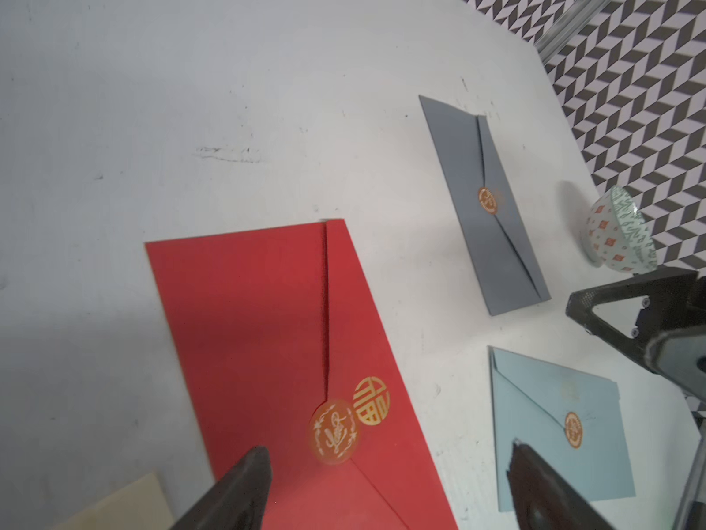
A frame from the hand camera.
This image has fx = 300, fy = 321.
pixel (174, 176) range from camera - 0.175 m
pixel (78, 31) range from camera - 0.179 m
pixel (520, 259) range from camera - 0.312 m
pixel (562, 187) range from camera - 0.443 m
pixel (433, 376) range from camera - 0.209 m
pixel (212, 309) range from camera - 0.158 m
